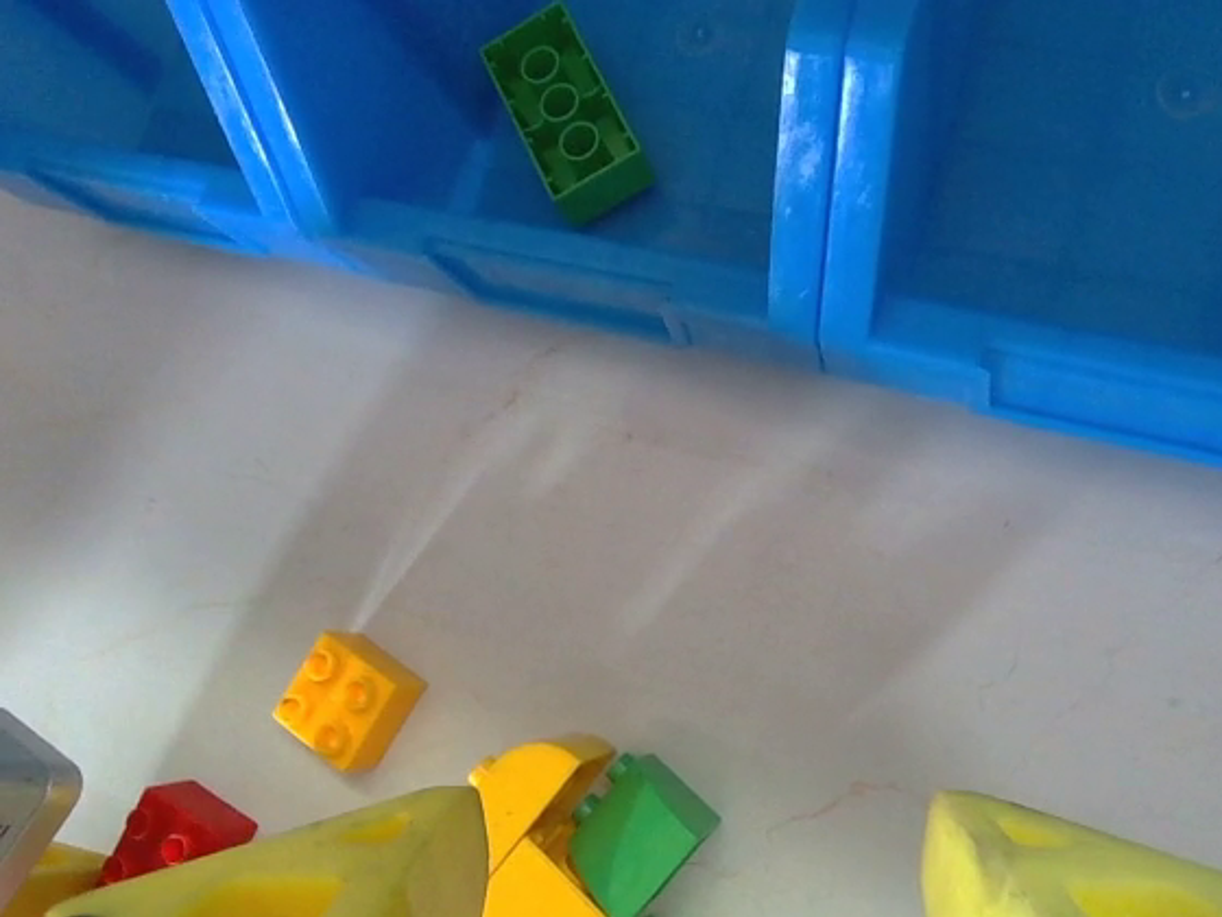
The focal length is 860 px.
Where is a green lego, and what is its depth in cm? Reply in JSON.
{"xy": [570, 121], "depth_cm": 26.8}
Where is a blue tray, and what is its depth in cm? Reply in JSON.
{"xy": [1113, 228], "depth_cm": 24.7}
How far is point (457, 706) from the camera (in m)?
0.273
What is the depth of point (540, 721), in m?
0.266
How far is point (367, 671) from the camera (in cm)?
26.1
